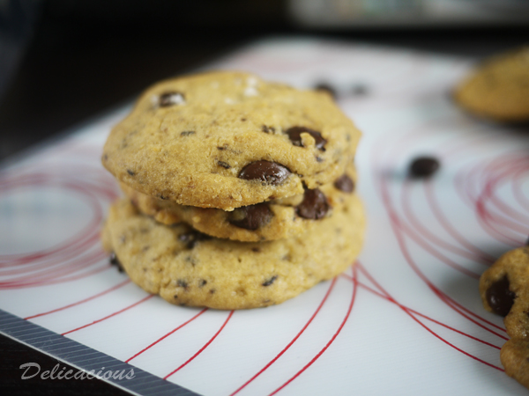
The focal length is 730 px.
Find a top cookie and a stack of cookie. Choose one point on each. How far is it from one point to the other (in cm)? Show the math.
Top cookie: pixel (229, 142), depth ≈ 18.8 cm
Stack of cookie: pixel (233, 192), depth ≈ 18.2 cm
Offset in the image plane ≈ 1.3 cm
Depth offset = 18.8 - 18.2 = 0.6 cm
Distance = sqrt(offset in the image plane^2 + depth offset^2) = sqrt(1.3^2 + 0.6^2) = 1.4 cm
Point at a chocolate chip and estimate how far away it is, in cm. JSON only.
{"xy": [264, 172], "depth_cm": 18.3}
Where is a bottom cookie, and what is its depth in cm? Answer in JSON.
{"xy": [231, 260], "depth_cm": 19.5}
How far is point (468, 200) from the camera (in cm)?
25.4
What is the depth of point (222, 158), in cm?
18.6
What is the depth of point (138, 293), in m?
0.203
